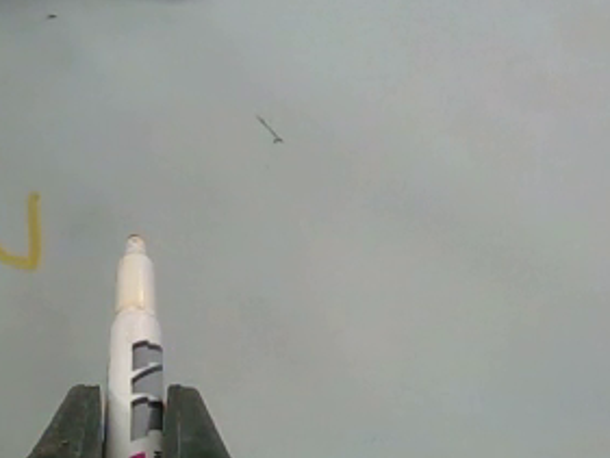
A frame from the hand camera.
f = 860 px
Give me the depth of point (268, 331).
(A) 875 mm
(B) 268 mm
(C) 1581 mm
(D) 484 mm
B
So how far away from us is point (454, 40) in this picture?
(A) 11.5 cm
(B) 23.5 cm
B
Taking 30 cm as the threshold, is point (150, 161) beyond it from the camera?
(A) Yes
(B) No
B
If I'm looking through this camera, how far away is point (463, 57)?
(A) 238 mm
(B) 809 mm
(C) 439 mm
A
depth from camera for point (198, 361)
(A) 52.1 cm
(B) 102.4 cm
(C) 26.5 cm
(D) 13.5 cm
C
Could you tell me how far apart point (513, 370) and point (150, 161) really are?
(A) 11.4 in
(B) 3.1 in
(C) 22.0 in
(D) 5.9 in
D
